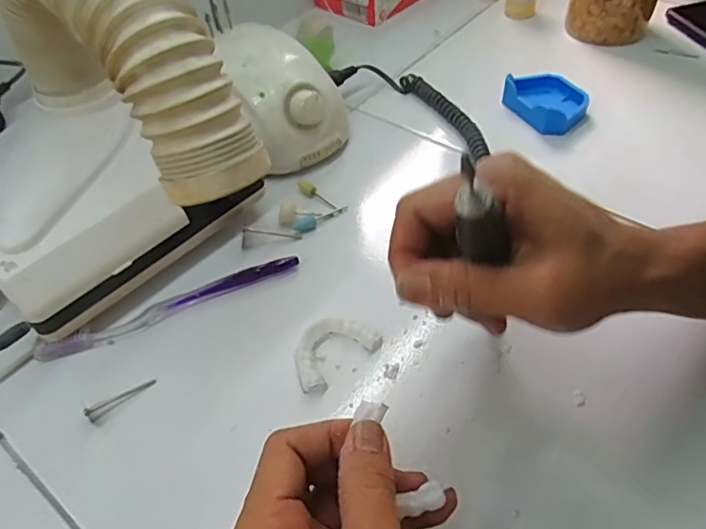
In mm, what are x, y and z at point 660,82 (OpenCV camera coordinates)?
(311, -184, 534)

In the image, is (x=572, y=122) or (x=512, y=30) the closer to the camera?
(x=572, y=122)

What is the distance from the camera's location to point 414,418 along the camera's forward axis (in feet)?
1.048

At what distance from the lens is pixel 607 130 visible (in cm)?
49.3

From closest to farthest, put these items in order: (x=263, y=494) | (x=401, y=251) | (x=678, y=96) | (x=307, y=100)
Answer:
(x=263, y=494) → (x=401, y=251) → (x=307, y=100) → (x=678, y=96)

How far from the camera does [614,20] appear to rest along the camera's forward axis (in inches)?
22.45

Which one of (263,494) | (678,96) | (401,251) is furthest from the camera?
(678,96)

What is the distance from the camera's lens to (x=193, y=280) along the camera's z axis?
40.3 centimetres

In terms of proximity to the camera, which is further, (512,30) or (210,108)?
(512,30)

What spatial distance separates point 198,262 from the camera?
408 millimetres

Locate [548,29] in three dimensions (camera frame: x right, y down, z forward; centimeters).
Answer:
(23.2, -28.0, 62.7)

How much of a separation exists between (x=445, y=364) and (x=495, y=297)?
115 millimetres

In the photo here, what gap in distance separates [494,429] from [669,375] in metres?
0.114

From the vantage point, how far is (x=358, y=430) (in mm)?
247

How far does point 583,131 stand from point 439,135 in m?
0.133

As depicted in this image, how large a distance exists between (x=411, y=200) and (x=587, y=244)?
3.25 inches

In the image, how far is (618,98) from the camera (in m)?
0.523

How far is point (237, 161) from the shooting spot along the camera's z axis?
28.8 centimetres

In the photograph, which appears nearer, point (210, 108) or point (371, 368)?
point (210, 108)

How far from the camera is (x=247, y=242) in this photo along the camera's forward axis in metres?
0.420

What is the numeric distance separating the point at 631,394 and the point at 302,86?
336 mm

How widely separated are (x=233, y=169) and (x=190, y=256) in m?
0.143

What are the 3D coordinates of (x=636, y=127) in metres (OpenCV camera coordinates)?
(0.265, -0.129, 0.494)
